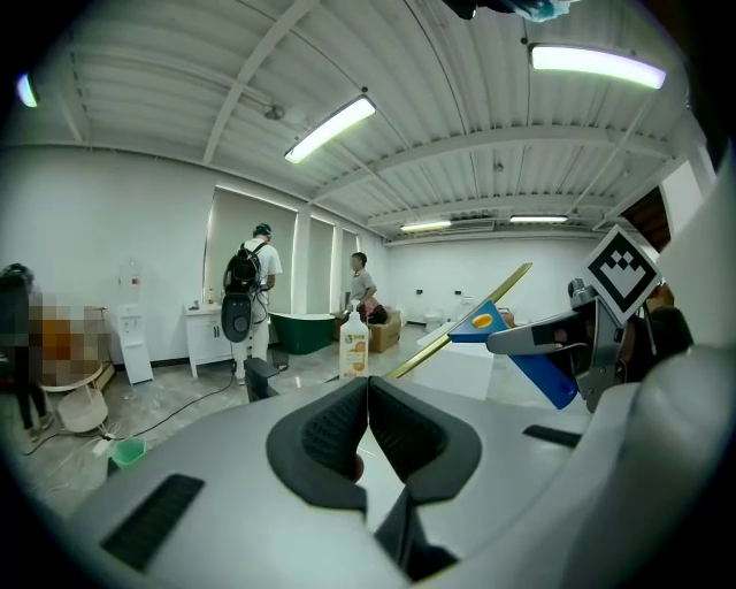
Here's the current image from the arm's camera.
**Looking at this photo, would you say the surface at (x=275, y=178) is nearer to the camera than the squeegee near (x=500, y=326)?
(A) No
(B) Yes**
(A)

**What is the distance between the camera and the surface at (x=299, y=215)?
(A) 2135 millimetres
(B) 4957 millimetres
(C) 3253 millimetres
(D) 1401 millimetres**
(C)

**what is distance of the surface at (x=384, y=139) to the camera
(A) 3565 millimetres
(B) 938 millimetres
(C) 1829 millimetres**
(C)

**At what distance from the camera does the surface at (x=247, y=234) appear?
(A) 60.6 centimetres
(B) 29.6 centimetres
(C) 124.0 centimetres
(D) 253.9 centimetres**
(D)

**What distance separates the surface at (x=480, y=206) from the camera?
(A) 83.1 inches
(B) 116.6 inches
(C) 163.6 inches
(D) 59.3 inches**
(B)

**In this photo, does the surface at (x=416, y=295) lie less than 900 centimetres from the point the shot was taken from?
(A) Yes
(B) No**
(A)

